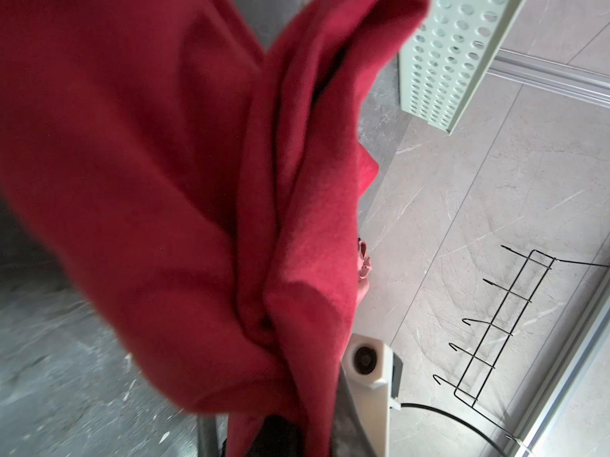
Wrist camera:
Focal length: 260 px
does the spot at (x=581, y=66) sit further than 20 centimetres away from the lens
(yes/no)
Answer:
Yes
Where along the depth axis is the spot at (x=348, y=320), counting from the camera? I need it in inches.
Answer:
3.3 inches
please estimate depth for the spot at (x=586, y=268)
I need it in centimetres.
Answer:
49.2 centimetres
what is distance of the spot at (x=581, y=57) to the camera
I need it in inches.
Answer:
17.4 inches
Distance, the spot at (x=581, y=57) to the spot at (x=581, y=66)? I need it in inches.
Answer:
1.0 inches
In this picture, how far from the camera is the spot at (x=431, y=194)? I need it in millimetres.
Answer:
588 millimetres
